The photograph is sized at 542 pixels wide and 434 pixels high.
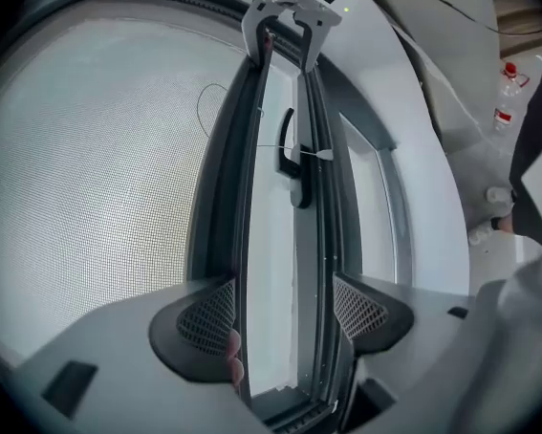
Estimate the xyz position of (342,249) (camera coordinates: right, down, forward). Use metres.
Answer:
(0.097, 0.045, 0.182)

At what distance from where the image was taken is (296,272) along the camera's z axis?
0.222 metres

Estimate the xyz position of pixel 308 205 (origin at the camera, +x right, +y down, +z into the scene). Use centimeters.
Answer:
(5.7, -1.8, 21.6)

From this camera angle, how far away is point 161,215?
0.146m

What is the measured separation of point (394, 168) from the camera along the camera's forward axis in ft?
2.068

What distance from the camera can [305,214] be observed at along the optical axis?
8.80 inches

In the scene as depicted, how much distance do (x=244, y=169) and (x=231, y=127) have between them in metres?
0.040

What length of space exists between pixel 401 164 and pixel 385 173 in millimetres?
124

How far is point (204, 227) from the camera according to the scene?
0.302 feet

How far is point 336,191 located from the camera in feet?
0.658

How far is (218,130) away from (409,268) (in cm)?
89.1

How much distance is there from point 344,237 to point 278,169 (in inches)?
5.43

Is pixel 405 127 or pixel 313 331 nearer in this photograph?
pixel 313 331

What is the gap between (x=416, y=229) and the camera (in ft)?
1.760

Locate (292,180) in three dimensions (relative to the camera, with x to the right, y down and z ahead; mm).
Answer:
(34, -60, 229)

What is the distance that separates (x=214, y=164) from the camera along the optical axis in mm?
100

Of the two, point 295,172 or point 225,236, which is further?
point 295,172

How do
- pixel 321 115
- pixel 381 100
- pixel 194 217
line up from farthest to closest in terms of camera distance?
1. pixel 381 100
2. pixel 321 115
3. pixel 194 217

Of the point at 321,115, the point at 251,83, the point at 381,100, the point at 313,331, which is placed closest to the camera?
the point at 251,83

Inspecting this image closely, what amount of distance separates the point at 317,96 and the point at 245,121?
0.897 feet

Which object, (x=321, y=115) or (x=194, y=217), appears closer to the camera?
(x=194, y=217)

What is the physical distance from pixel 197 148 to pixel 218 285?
183 millimetres

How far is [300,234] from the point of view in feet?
0.745
